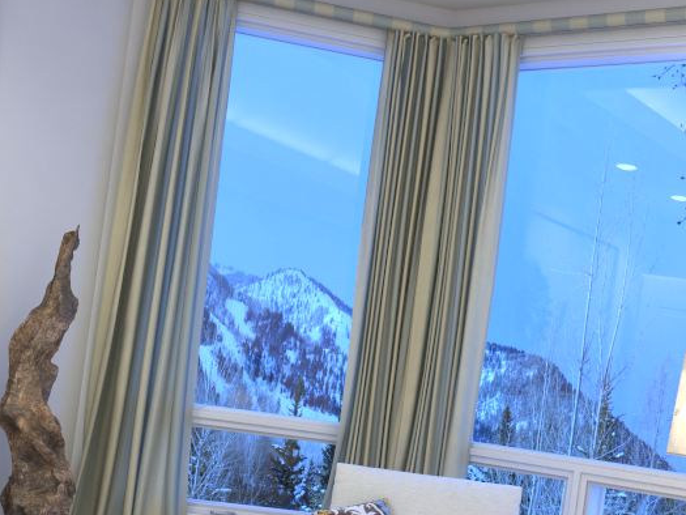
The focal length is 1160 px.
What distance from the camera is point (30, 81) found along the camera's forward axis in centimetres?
423

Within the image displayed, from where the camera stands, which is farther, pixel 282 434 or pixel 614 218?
pixel 282 434

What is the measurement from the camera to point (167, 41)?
4.52m

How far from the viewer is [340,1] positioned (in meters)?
4.68

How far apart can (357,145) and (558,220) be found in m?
0.88

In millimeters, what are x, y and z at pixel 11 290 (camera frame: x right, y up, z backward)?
(-1156, -124, -4173)

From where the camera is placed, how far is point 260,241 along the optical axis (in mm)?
4622

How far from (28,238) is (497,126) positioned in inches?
69.0

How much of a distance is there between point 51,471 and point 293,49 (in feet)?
6.18

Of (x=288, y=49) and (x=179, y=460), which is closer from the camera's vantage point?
(x=179, y=460)

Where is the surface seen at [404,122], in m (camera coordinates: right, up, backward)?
(0.24, 0.52, -4.62)

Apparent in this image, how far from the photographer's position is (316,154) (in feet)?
15.4

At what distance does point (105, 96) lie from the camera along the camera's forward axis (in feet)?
14.7

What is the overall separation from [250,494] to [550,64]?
2.01 meters

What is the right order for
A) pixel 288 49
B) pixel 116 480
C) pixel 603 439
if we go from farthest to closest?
pixel 288 49
pixel 116 480
pixel 603 439

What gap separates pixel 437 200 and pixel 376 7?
0.80 meters

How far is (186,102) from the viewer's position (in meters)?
4.48

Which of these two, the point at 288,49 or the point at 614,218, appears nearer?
the point at 614,218

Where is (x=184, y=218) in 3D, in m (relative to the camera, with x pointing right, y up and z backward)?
(-0.58, 0.14, -4.43)

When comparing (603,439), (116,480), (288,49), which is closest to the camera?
(603,439)

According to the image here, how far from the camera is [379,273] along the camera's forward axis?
4.58 metres

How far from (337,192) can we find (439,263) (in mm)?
509

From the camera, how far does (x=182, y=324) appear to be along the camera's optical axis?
14.4ft
